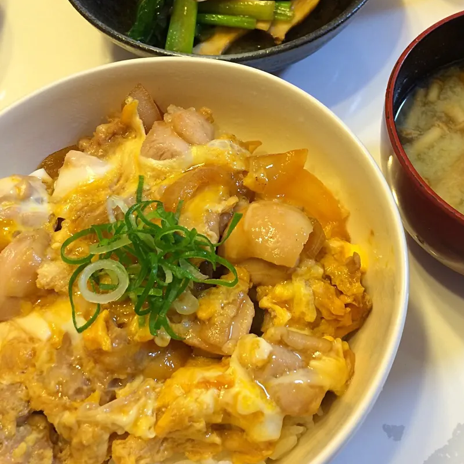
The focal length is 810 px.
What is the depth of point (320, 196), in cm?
30.4
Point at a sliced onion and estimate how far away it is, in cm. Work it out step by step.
Location: (108, 268)
Edges: (79, 288), (127, 273)
Size in the image = √((127 − 79)² + (288 − 273)²) = 50 px
Real size ≈ 1.6 cm
Distance from the camera = focal length × real size / size in the image = 810 × 1.6 / 50 = 25.9 cm
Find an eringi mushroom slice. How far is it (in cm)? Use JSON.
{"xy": [299, 13], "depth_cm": 39.5}
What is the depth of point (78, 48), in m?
0.39
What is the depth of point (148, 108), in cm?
31.1
